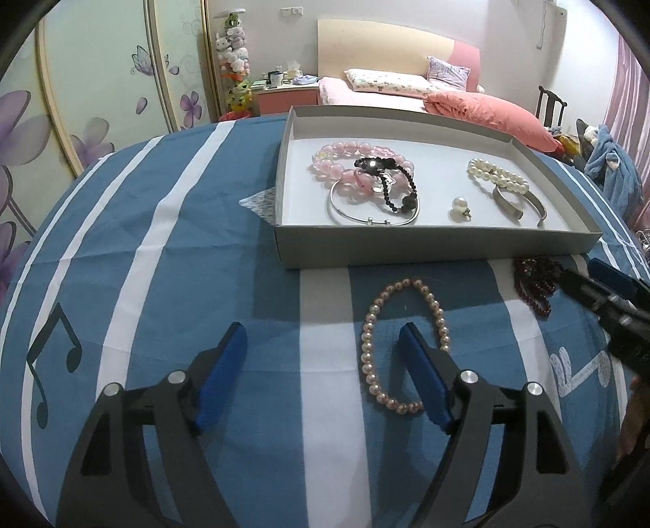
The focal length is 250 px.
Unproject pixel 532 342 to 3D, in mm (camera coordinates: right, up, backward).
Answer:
(133, -49, -113)

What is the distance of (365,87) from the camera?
4.471ft

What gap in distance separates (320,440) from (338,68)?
220.8 centimetres

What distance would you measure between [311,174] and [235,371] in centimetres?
16.7

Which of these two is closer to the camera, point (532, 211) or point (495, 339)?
point (495, 339)

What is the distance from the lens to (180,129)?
1.16 meters

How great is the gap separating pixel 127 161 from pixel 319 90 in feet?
5.46

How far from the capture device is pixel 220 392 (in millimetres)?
77

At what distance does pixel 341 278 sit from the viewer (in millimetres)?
141

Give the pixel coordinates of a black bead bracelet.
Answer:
(396, 187)

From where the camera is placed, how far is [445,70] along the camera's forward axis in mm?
1424

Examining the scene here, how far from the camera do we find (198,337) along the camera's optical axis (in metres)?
0.12

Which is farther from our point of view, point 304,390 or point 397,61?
point 397,61

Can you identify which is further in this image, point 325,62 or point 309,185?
point 325,62

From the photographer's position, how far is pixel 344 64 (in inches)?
59.89

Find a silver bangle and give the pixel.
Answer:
(367, 221)

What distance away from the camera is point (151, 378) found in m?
0.10

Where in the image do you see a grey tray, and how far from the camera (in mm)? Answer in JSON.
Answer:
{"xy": [406, 248], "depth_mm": 132}

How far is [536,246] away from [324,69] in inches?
82.85

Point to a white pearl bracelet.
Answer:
(496, 175)

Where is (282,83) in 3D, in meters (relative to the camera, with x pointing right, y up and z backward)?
(-0.310, 1.358, -1.494)

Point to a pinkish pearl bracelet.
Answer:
(368,345)

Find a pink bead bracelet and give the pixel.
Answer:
(335,167)
